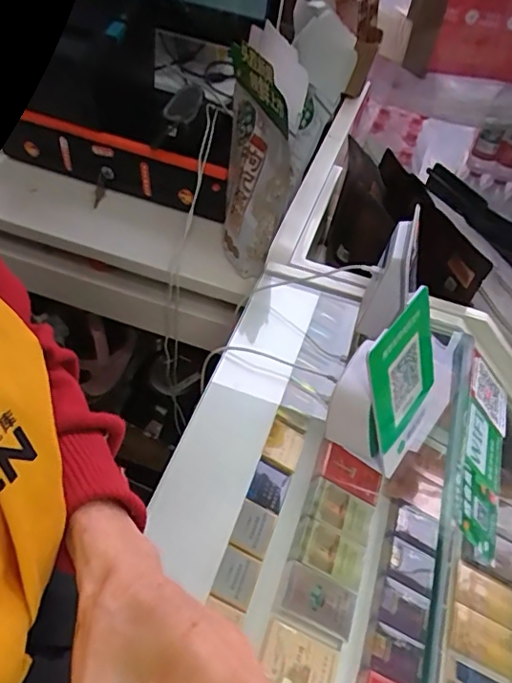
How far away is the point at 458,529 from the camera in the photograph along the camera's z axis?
0.53m

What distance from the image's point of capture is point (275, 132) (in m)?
0.63

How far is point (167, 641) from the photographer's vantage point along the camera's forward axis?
9.31 inches

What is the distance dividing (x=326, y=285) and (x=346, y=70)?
27.7 cm

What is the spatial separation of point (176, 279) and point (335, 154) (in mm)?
319

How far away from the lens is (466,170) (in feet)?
4.13

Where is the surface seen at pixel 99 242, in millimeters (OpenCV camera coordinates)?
(-230, -146, 801)

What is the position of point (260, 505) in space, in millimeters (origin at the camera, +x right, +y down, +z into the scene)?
(5, 193, 642)

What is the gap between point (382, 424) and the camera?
1.641 ft

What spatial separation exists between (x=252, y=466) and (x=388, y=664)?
27.2cm

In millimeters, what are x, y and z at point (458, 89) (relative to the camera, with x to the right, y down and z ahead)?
(421, -524, 1132)

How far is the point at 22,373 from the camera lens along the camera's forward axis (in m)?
0.26

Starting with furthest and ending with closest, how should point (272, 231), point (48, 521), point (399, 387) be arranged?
point (272, 231) → point (399, 387) → point (48, 521)

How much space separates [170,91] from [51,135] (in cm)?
20.3

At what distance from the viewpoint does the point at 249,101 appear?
2.183ft

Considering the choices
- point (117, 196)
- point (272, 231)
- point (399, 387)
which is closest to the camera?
point (399, 387)

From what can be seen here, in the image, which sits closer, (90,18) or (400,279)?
(400,279)

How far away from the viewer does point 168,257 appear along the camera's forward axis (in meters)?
0.79

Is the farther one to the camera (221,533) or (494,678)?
(494,678)

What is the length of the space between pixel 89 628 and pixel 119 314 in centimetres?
66.7

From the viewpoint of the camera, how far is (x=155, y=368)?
1.27 metres

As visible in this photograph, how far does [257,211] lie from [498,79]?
67.2 centimetres

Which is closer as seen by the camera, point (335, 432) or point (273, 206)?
point (335, 432)
